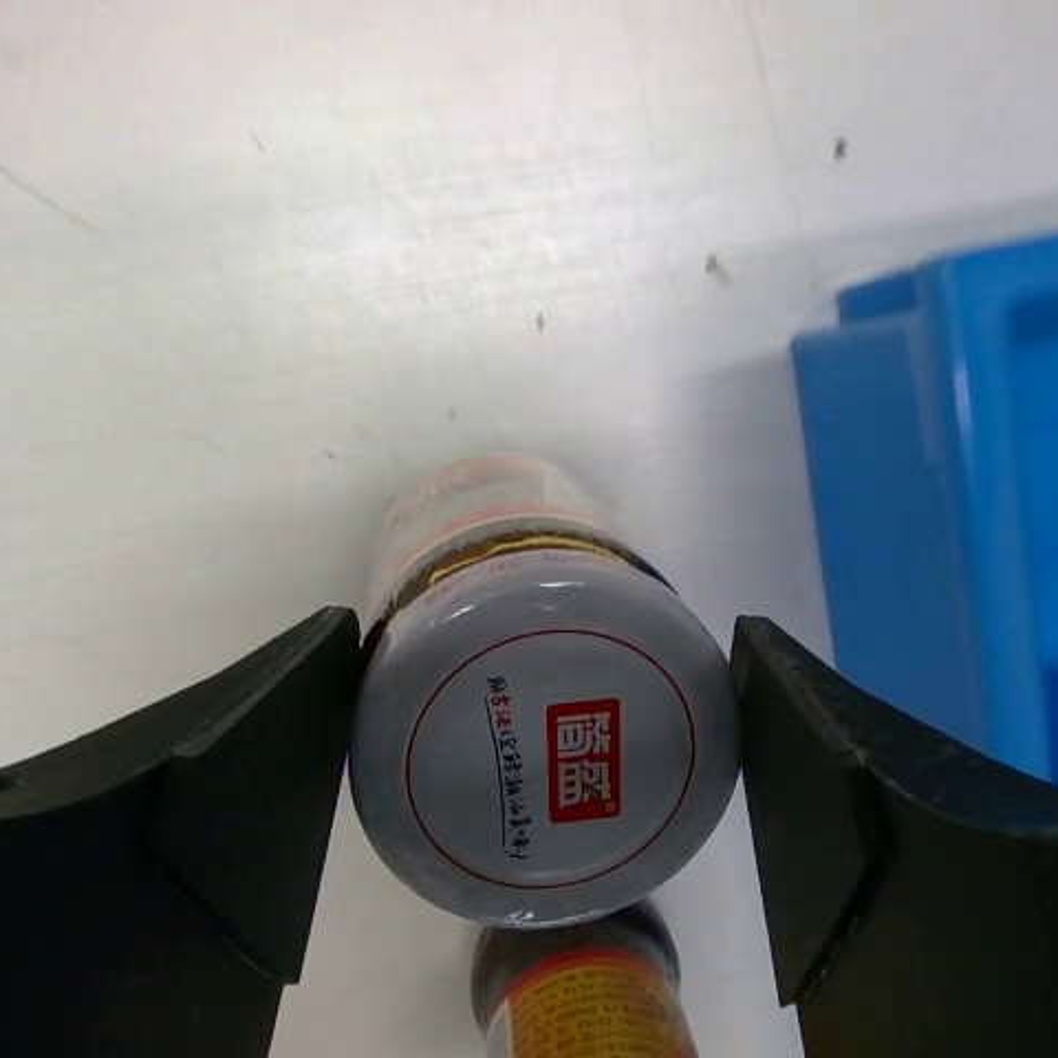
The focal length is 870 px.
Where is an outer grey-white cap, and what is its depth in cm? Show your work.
Position in the image: (545, 754)
Opposite edges: (353, 739), (737, 739)
Size in pixels = 737 - 353 = 384 px
True size ≈ 5.7 cm
Depth = focal length × true size / size in pixels = 870 × 5.7 / 384 = 12.9 cm
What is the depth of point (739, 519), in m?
0.27
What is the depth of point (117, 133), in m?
0.23
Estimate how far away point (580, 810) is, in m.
0.13
